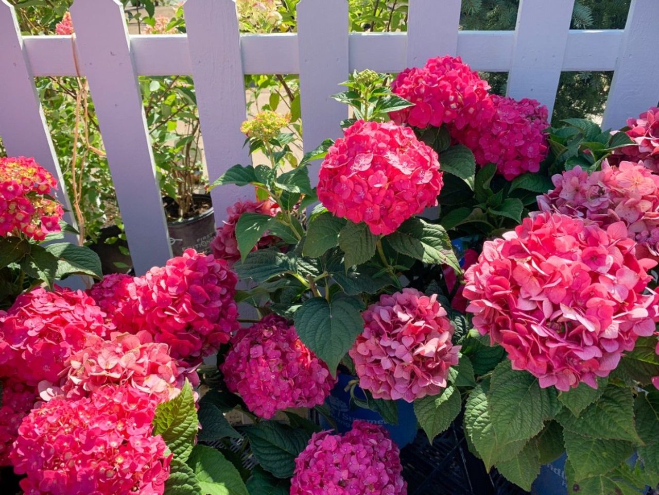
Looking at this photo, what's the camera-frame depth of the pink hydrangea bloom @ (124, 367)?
38.2 inches
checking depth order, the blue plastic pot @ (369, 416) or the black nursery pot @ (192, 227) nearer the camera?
the blue plastic pot
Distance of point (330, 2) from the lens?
47.6 inches
